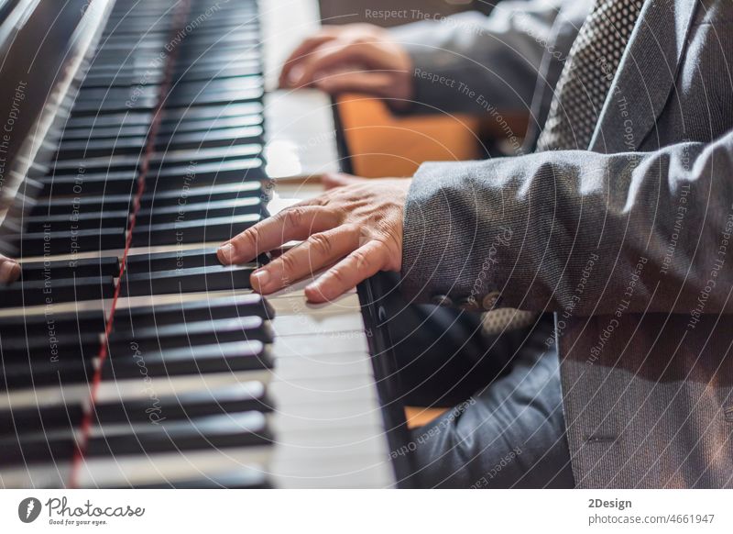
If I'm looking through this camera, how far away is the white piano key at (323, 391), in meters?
About 0.466 meters.
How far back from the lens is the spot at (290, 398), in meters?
About 0.468 meters.
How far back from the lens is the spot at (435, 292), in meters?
About 0.496 meters.
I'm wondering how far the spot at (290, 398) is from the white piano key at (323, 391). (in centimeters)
About 1.6 centimeters.
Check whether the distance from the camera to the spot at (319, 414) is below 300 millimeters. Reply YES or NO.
NO.
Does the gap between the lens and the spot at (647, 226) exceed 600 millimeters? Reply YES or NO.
NO.
